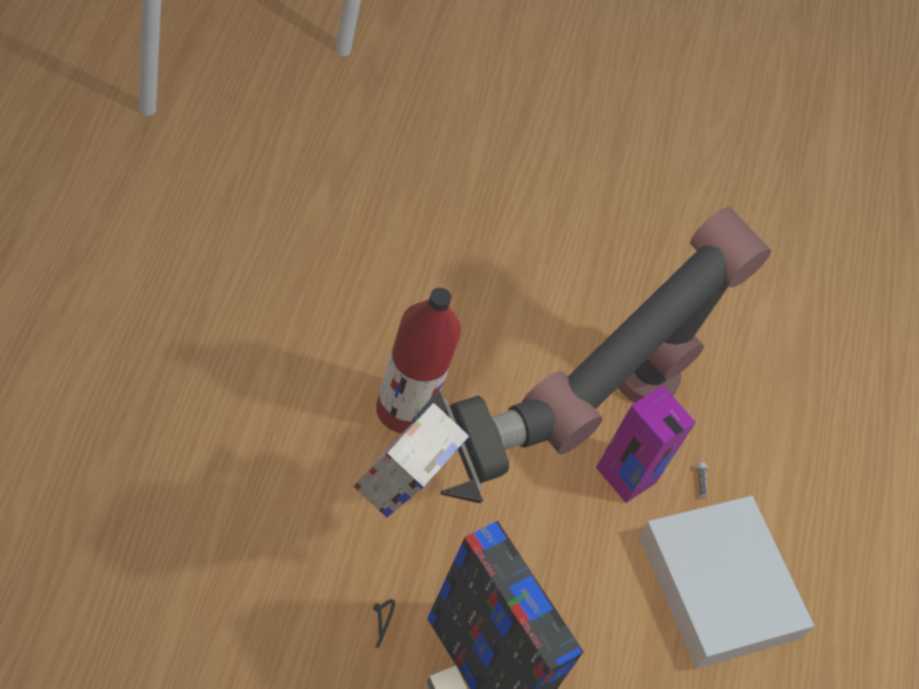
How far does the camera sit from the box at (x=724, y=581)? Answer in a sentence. The estimated depth of the box at (x=724, y=581) from the camera is 2.24m.
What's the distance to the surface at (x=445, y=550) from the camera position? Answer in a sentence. The camera is separated from the surface at (x=445, y=550) by 2.24m.
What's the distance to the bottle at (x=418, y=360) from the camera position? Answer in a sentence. The bottle at (x=418, y=360) sits 2.16m from the camera.
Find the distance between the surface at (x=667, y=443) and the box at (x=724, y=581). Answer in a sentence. The segment joining the surface at (x=667, y=443) and the box at (x=724, y=581) has a length of 0.23m.
